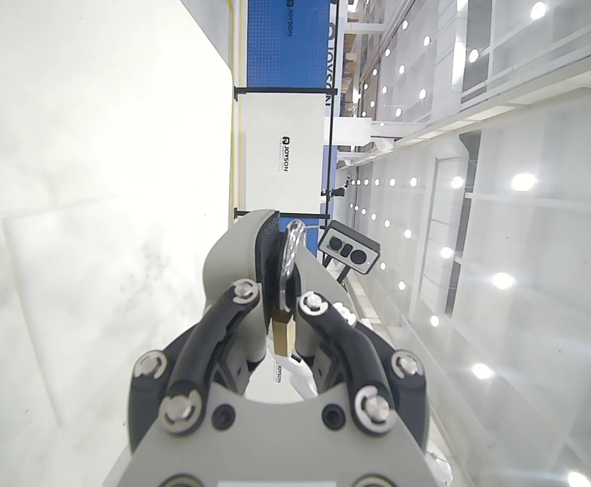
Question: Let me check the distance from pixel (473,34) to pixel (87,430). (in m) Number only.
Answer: 5.94

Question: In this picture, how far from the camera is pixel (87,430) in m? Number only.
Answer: 0.25

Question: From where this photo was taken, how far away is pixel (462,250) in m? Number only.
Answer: 4.43

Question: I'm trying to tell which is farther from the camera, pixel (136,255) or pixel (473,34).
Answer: pixel (473,34)

